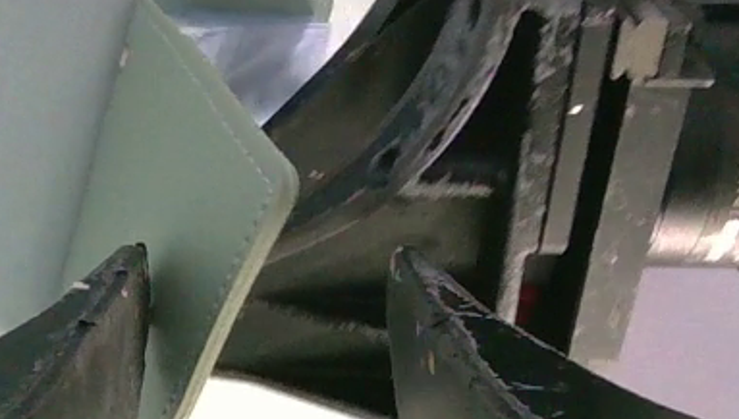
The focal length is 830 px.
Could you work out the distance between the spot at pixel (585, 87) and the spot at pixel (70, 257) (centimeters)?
Around 13.5 centimeters, point to point.
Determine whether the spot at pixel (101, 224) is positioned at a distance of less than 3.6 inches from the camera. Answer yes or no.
No
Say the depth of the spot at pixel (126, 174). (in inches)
The depth is 7.0 inches.
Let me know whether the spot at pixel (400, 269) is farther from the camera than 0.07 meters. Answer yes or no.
Yes
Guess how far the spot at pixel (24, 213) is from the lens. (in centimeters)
Its depth is about 18.8 centimeters.
